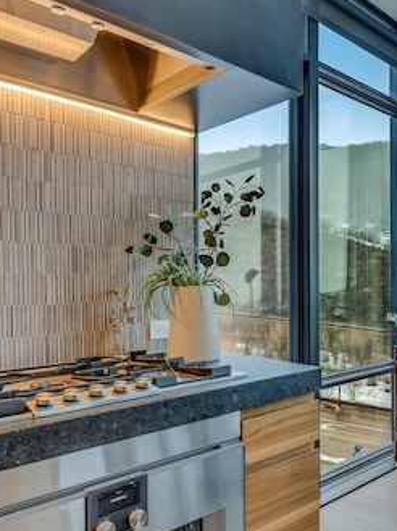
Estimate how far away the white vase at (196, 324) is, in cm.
163.9
